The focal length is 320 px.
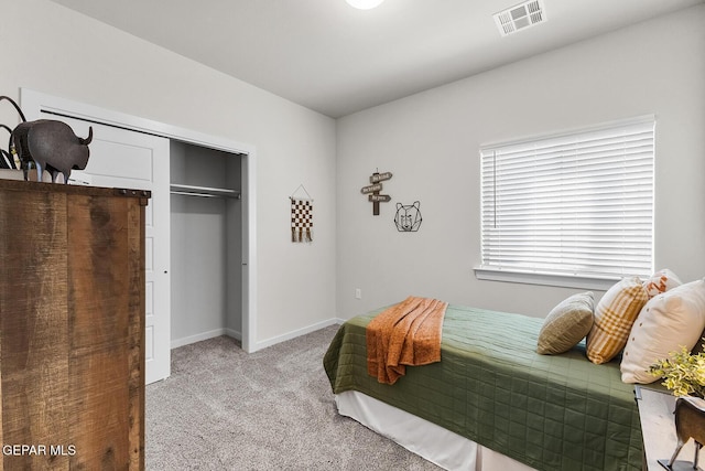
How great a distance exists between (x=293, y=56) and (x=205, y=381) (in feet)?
9.58

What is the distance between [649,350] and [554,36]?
238 cm

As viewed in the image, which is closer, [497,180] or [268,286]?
[497,180]

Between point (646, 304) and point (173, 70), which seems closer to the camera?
point (646, 304)

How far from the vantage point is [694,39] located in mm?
2191

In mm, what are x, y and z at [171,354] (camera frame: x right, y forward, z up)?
(-1891, 3377, -1241)

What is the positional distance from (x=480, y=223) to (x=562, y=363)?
5.82ft

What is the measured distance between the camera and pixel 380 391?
6.62ft

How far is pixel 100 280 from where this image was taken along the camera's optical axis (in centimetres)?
96

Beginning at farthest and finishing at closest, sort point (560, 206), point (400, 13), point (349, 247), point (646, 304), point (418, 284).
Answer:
1. point (349, 247)
2. point (418, 284)
3. point (560, 206)
4. point (400, 13)
5. point (646, 304)

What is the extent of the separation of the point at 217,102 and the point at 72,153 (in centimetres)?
231

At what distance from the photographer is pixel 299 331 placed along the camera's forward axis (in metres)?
3.95

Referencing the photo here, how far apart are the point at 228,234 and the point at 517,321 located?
3.30 meters

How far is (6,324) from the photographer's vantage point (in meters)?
0.81

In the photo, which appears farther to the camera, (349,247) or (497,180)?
(349,247)

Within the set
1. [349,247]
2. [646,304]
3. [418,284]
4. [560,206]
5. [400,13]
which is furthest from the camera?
[349,247]

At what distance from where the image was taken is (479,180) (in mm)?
3154

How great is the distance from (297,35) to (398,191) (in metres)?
1.88

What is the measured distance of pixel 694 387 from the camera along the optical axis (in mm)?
923

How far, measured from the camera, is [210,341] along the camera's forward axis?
3.78m

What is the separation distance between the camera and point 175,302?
3561 mm

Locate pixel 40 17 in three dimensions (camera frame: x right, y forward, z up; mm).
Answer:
(-2062, 2137, 1440)

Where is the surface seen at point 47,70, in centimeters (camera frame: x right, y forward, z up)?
(-205, 218, 111)
